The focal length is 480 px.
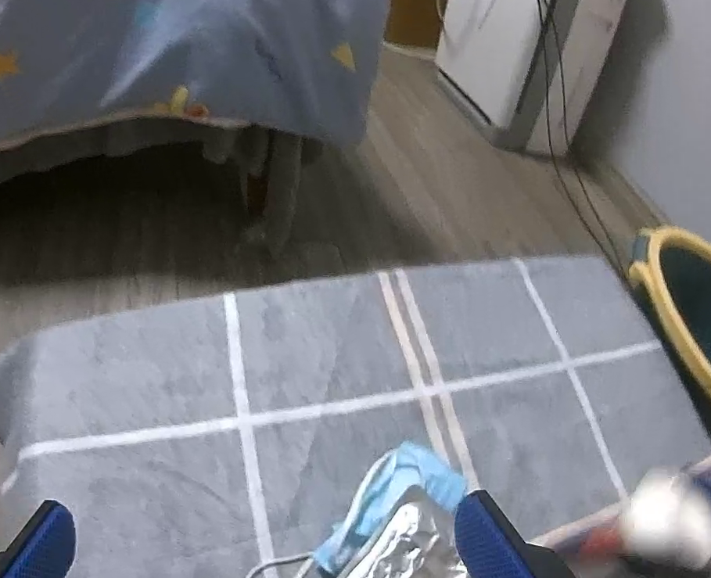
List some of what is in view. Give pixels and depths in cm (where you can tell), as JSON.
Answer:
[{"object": "grey checked rug", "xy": [150, 416], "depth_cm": 26.2}, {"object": "cup", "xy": [670, 529]}, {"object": "blue patterned quilt", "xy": [33, 25], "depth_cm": 40.4}, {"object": "white appliance", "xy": [526, 9], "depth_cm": 85.6}, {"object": "bin", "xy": [651, 244], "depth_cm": 44.0}]

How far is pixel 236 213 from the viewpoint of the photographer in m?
0.75

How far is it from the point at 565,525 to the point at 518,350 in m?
0.14

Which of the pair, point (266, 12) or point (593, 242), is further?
point (593, 242)

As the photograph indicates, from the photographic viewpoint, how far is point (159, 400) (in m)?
0.27

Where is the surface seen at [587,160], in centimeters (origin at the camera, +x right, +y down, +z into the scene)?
(60.7, -34.7, 112.0)

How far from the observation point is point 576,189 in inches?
40.96

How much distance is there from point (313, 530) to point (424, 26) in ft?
5.23

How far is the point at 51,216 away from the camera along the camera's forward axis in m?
0.68

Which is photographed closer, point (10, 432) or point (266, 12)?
point (10, 432)

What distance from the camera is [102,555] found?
20.0 centimetres

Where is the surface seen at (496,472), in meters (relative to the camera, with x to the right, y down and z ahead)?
(0.094, 0.113, 0.284)

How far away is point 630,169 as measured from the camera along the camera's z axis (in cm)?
99.8

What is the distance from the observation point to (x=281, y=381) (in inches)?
11.73

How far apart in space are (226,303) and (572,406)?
0.27 metres

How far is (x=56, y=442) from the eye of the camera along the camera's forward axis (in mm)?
235

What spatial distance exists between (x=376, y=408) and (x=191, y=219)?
1.758ft

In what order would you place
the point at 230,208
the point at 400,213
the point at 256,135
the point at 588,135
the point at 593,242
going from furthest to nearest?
the point at 588,135
the point at 593,242
the point at 400,213
the point at 230,208
the point at 256,135
